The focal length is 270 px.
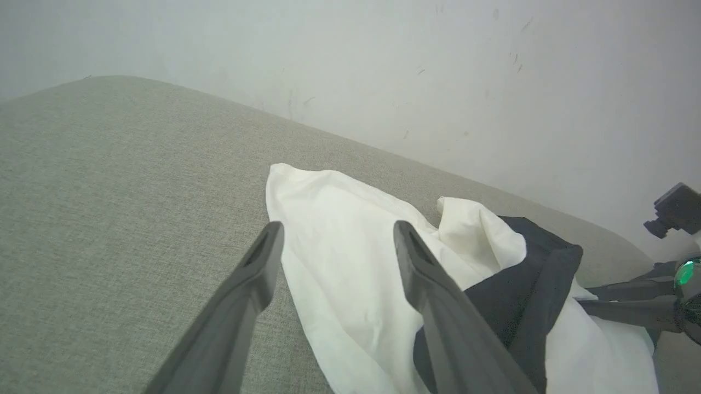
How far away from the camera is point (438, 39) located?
1.610 ft

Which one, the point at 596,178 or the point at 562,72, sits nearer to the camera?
the point at 562,72

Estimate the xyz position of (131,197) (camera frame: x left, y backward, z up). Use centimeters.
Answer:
(16.3, -19.9, -0.6)

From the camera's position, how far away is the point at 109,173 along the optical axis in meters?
0.211

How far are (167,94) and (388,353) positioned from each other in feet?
1.359

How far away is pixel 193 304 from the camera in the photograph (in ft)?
0.515

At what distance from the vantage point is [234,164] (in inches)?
10.58

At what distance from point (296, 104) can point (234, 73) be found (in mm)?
137

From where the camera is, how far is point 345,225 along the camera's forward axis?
0.232 meters

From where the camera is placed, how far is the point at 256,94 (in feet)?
1.861

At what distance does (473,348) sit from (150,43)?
70.1cm

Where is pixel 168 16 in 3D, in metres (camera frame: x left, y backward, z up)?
(0.337, -0.488, 0.327)

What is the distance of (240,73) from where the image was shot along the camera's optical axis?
0.542 metres

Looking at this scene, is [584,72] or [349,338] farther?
[584,72]

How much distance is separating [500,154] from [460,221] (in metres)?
0.477

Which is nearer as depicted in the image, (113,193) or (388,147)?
(113,193)

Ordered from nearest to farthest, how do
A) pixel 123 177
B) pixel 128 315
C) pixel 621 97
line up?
pixel 128 315, pixel 123 177, pixel 621 97

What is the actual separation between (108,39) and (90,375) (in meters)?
0.658

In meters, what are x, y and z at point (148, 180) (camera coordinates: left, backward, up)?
(0.164, -0.217, 0.008)

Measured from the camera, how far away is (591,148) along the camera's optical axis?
59.8 cm

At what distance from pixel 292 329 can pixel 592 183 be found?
2.682 ft

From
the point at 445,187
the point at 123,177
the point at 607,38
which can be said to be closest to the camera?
the point at 123,177

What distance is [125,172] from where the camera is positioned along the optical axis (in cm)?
21.7
